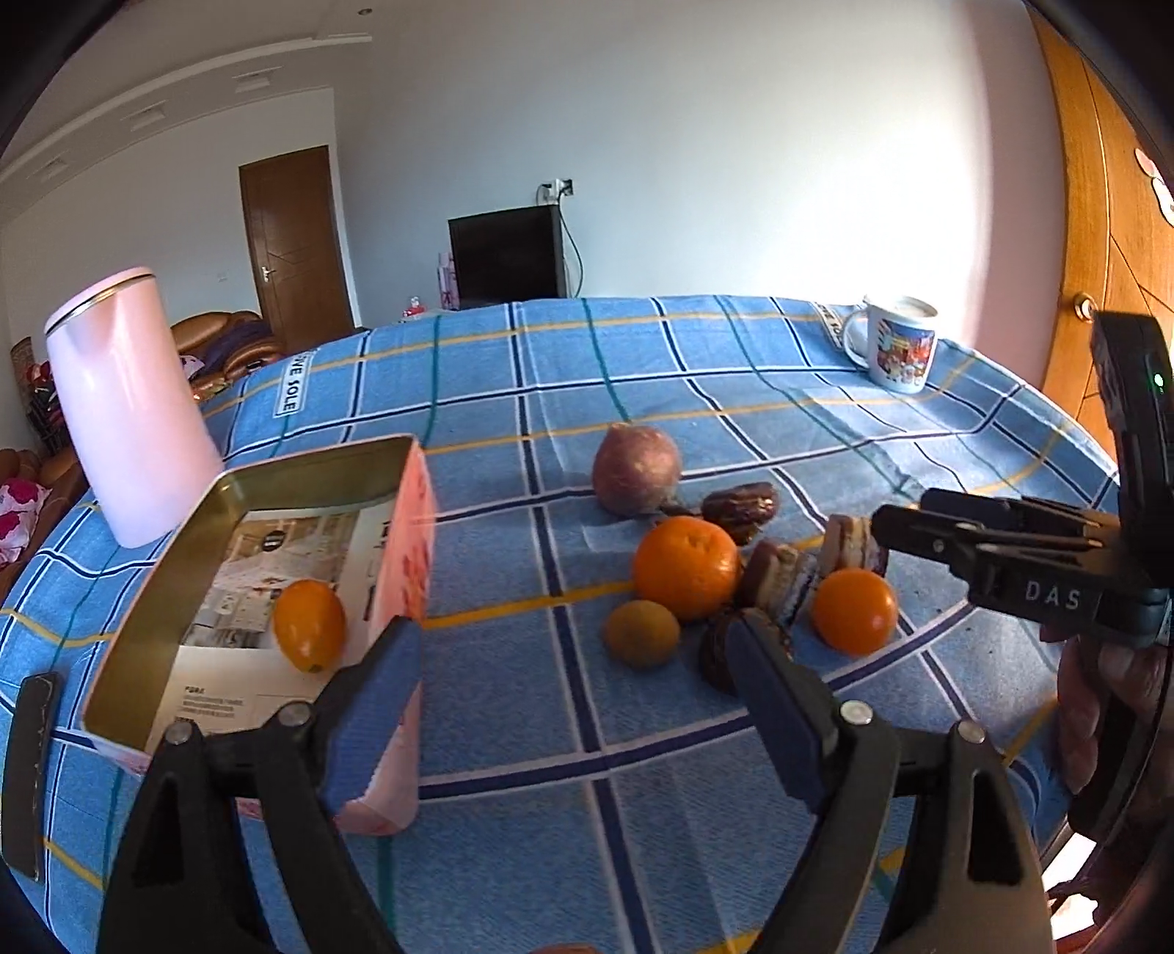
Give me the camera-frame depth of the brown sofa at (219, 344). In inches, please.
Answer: 95.0 inches
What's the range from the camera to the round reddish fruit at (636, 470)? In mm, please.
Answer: 217 millimeters
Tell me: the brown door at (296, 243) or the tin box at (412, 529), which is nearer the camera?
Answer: the tin box
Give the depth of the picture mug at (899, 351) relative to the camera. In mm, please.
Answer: 364 millimeters
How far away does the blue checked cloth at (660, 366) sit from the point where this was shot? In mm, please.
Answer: 408 millimeters
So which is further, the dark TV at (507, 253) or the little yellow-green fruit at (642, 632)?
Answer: the dark TV
